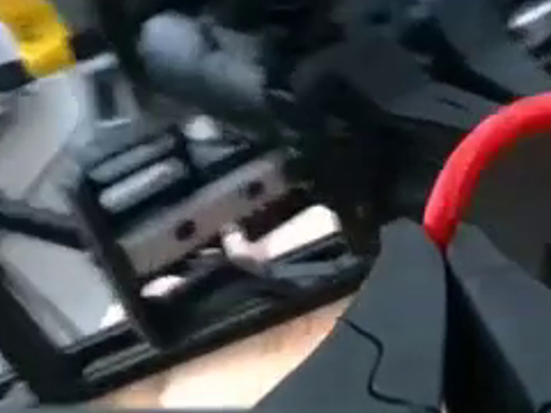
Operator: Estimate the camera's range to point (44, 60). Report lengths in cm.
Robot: 19.9cm
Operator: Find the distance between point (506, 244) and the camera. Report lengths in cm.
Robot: 12.9cm
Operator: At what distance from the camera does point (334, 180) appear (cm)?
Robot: 19.1cm
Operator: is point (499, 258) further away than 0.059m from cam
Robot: Yes
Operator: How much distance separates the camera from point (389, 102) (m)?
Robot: 0.177m
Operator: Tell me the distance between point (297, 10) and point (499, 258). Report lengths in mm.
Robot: 134mm
